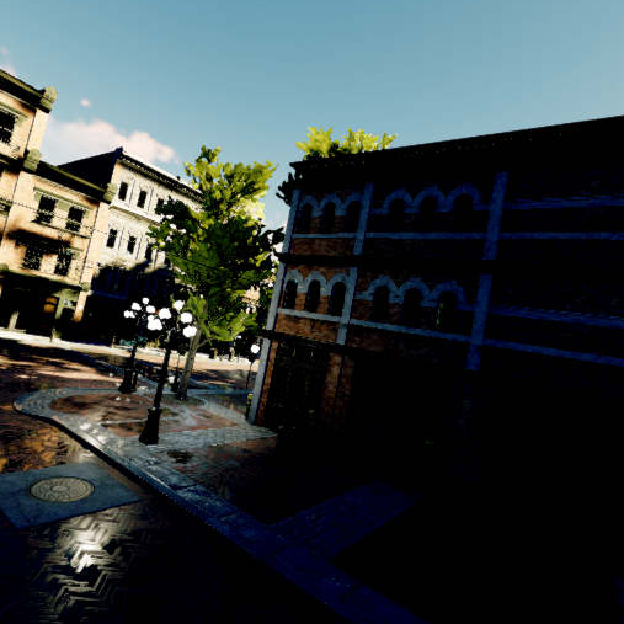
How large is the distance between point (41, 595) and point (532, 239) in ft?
37.7

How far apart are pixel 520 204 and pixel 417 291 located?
3.42m

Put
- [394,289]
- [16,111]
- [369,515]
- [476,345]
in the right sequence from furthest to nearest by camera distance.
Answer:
[16,111], [394,289], [476,345], [369,515]

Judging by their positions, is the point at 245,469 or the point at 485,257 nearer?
the point at 245,469

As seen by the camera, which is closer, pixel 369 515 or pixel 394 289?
pixel 369 515

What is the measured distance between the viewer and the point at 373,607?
18.1 feet

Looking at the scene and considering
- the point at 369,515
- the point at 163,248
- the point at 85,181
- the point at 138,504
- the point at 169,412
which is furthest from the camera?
the point at 85,181

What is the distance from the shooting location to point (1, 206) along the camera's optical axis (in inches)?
872

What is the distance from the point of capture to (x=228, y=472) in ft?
30.4

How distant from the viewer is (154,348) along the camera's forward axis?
107ft

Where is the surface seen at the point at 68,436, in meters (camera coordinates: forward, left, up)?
(9.68, 6.08, -3.09)

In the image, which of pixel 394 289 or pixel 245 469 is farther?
pixel 394 289

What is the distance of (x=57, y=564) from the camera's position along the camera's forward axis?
5167 mm

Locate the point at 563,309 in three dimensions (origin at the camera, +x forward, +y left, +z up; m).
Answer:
(9.53, -5.90, 0.08)

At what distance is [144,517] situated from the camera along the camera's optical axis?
6759mm

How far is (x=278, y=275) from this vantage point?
1436cm

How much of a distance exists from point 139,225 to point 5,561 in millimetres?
29043

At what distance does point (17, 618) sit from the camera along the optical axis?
4219 mm

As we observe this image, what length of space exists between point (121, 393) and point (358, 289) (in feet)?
31.8

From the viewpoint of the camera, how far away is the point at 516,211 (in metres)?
10.4

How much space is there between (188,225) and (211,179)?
2070 mm

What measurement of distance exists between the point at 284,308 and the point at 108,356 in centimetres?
1559

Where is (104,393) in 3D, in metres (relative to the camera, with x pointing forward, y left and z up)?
(14.37, 7.70, -2.98)
